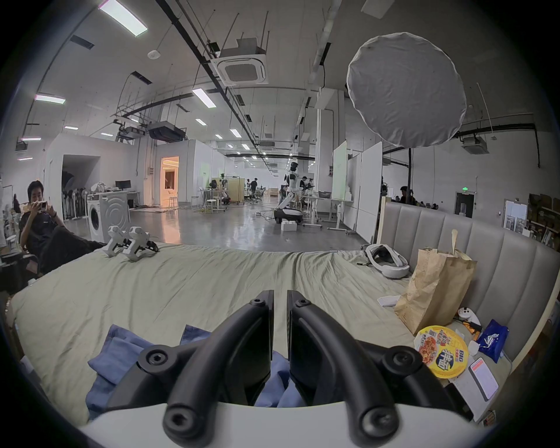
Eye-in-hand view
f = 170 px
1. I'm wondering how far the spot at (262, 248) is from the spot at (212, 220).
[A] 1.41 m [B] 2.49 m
B
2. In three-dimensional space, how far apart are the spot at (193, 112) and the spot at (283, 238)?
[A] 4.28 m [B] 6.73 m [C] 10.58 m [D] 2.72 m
B
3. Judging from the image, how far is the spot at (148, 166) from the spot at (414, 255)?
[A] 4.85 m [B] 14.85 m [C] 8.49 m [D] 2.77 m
C
